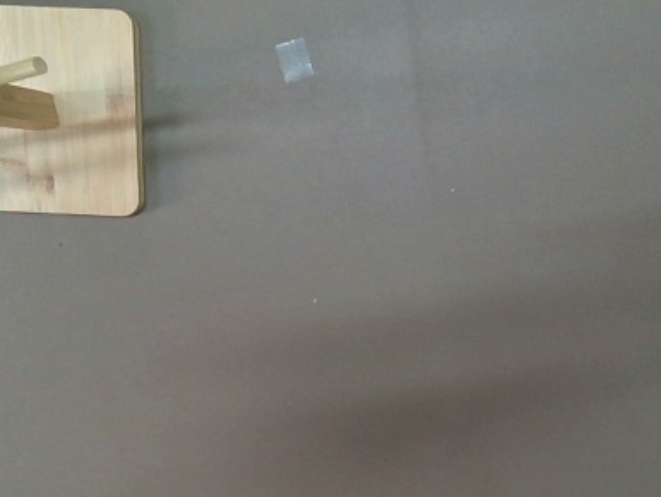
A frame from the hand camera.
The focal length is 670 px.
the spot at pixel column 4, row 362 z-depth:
0.603 m
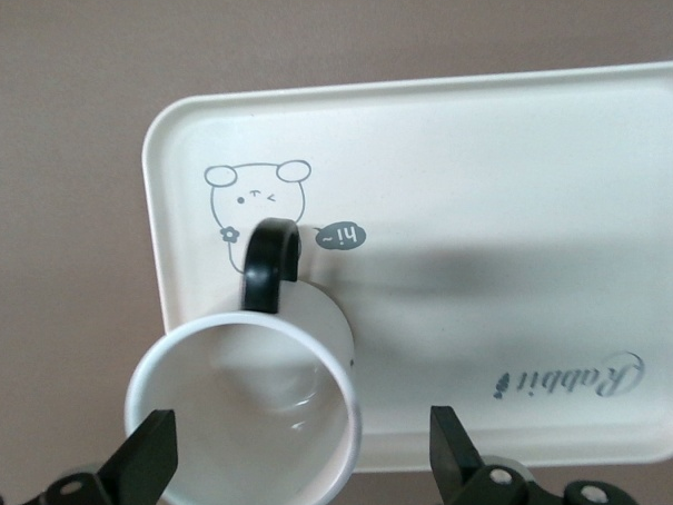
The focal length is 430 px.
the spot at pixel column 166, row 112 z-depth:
0.228 m
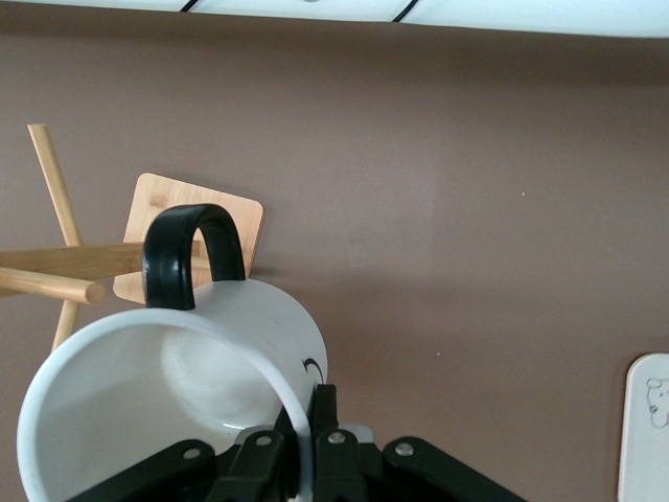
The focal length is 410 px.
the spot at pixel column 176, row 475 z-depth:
0.101 m
